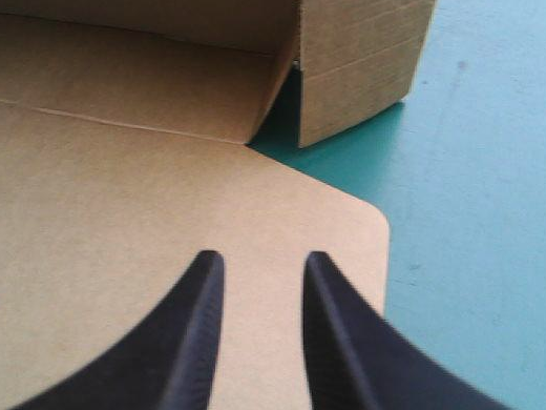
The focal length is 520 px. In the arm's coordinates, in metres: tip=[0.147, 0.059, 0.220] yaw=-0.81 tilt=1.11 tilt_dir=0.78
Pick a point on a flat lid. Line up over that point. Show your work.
Flat lid: at (80, 239)
Spot straight below the gripper: below the image
Gap right in the image: about -0.103 m
Gap up in the image: about 0.101 m
Image right, in the arm's axes = (cos(yaw), sin(yaw)) = (cos(-0.81), sin(-0.81)) = (0.689, -0.724)
Image up, in the arm's axes = (-sin(yaw), cos(yaw)) = (0.724, 0.689)
Move = gap right * image right + gap up * image up = -0.103 * (0.689, -0.724) + 0.101 * (0.724, 0.689) = (0.002, 0.144) m
Goal = tip + move = (0.147, 0.059) + (0.002, 0.144) = (0.149, 0.203) m
Length of the move = sqrt(0.002^2 + 0.144^2) = 0.144 m
Lined up before moving (within 0.02 m)? 0.144 >= 0.02, so no
